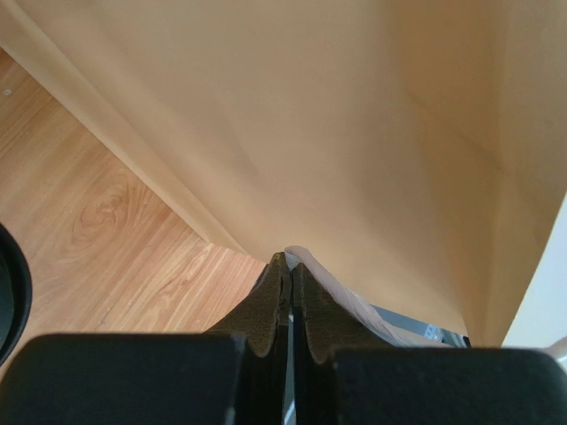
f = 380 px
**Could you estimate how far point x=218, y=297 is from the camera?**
13.9 inches

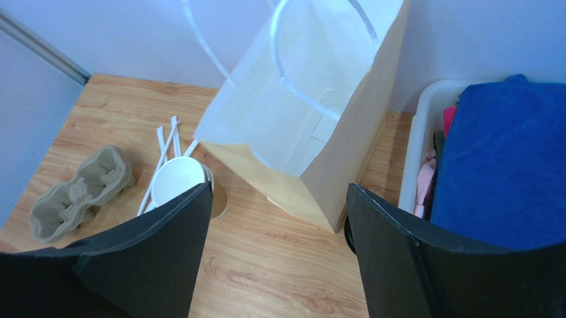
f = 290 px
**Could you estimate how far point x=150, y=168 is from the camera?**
23.1 inches

